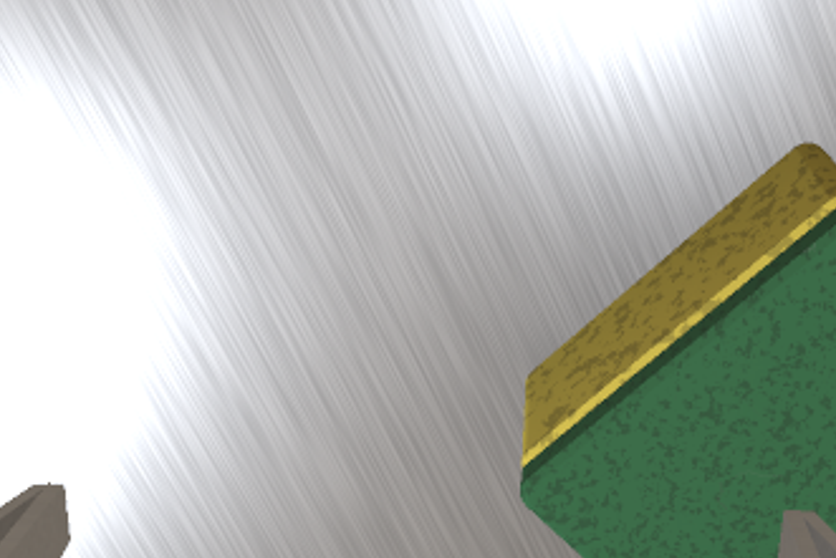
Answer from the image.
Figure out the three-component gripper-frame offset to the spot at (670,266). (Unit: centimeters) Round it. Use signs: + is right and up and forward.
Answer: (3, 1, 5)
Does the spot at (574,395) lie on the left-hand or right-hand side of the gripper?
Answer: right
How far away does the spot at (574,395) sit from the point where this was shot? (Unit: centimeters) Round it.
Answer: 16
